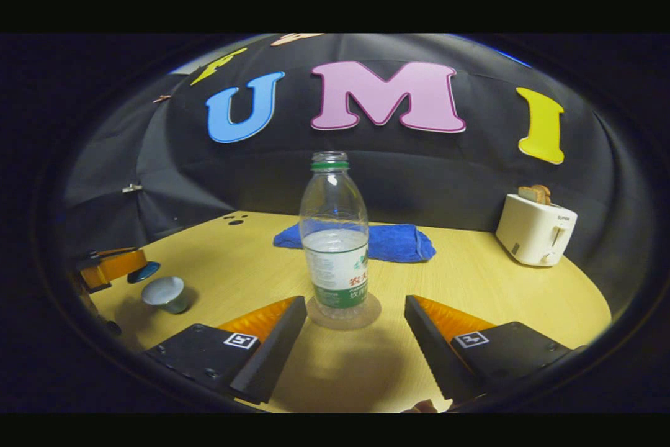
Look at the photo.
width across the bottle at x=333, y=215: 2.5 inches.
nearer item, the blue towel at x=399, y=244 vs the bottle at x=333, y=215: The bottle.
